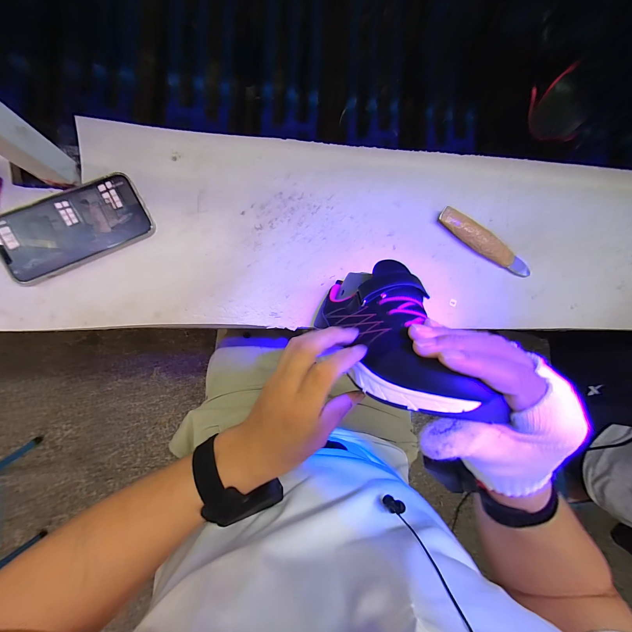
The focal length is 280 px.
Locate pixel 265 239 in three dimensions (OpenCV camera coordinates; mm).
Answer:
(-68, -102, 371)

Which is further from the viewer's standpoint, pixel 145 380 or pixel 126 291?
pixel 145 380

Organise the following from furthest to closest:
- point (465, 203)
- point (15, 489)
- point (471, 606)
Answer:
point (15, 489), point (465, 203), point (471, 606)

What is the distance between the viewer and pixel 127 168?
0.345 m

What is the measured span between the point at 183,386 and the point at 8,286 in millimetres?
762

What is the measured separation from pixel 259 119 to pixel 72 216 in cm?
29.0

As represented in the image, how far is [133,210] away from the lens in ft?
1.103

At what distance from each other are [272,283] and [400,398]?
23.0cm

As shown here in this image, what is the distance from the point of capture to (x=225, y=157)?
0.362 metres

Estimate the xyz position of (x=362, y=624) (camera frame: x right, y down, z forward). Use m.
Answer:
(0.029, 0.191, 0.174)

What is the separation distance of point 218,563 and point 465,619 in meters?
0.177

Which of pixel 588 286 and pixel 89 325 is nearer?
pixel 89 325

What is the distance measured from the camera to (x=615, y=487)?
0.566 meters

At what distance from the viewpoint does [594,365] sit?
0.805 meters

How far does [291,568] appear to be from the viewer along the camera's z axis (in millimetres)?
211

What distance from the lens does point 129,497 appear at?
0.812 feet

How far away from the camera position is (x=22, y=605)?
204 millimetres

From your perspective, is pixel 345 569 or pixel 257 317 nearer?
pixel 345 569

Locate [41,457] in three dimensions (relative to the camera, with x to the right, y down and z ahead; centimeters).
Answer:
(-92.5, 47.8, 94.1)

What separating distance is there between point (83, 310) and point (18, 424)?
1008 millimetres

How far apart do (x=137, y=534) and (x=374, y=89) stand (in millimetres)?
661

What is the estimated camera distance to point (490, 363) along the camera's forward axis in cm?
17.1

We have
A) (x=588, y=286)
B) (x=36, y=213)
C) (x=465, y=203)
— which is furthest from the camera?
(x=588, y=286)
